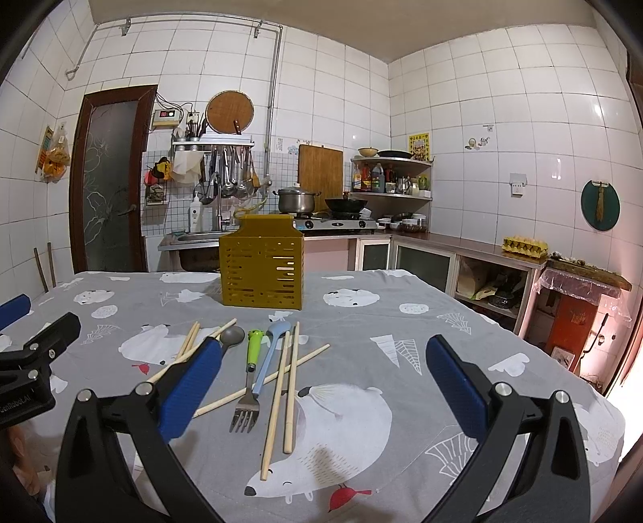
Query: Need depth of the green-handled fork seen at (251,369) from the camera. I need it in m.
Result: 0.26
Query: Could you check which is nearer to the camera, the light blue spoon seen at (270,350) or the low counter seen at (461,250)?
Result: light blue spoon
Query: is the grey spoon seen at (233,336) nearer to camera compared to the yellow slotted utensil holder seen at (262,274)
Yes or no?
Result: yes
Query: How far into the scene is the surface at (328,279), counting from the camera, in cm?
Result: 61
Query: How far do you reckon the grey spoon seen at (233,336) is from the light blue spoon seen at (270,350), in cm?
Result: 6
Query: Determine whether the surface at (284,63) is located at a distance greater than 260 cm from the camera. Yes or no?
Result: no
